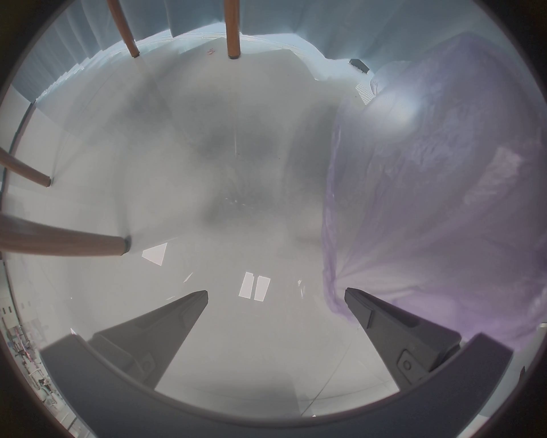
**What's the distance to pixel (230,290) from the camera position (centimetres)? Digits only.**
17.9

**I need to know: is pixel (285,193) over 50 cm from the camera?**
No

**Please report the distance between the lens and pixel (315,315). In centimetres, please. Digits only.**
19.3

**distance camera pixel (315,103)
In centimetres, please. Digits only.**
22.4

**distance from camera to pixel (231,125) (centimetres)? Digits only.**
19.8

